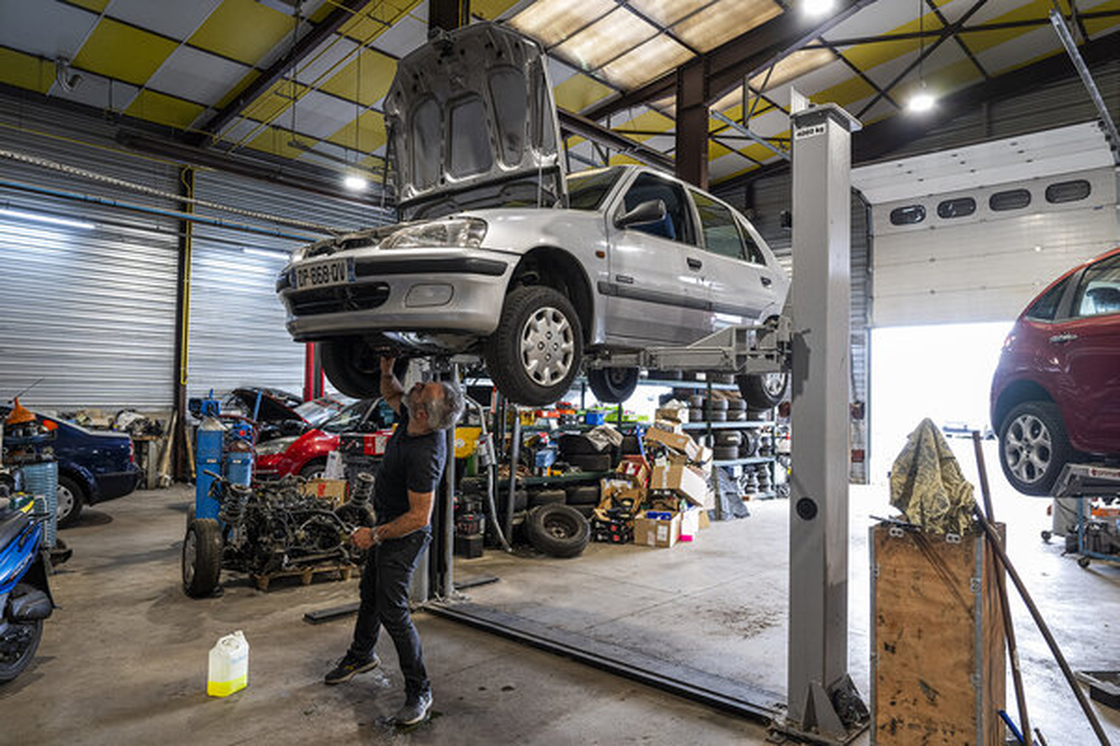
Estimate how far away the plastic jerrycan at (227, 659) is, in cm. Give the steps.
Opposite edges: (229, 634), (226, 696)
Actual span ≈ 29.3 cm
Span in the image = √((229 - 226)² + (696 - 634)²) = 62 px
Focal length ≈ 700 px
Depth = focal length · actual span / span in the image = 700 · 29.3 / 62 = 330.8 cm
